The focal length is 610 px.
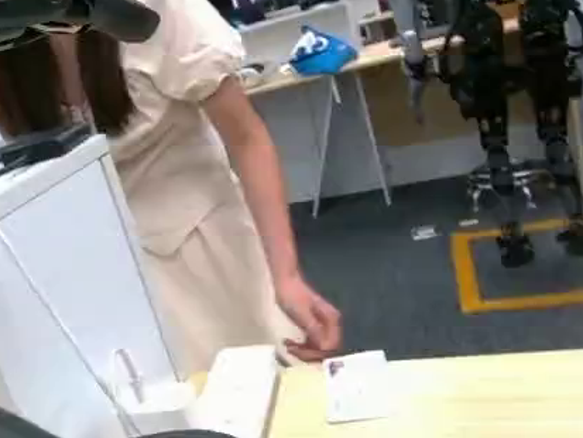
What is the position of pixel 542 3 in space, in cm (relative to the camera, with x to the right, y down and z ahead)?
(65.4, -56.7, 163.1)

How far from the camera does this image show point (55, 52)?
73.3 cm

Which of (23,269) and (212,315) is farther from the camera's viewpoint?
(212,315)

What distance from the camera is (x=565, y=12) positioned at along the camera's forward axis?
1.63 metres

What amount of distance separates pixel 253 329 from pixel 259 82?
146.1 centimetres

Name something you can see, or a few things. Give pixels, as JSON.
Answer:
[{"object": "white cabinet", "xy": [30, 262]}]

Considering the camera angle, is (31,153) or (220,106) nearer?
(31,153)

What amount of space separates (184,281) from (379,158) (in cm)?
169.7

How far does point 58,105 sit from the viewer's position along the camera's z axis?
2.446ft

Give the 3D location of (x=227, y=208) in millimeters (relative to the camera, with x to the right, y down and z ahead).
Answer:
(-89, -15, 830)

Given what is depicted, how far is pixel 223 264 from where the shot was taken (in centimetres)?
82.8

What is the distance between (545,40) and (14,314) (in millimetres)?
1665

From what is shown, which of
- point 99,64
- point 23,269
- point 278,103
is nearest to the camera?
point 23,269

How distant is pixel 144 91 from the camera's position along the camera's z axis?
0.76m

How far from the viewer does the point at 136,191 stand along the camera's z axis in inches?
32.06

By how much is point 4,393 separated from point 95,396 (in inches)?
3.40

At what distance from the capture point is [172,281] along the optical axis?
81.6 cm

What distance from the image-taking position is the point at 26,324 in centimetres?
37.2
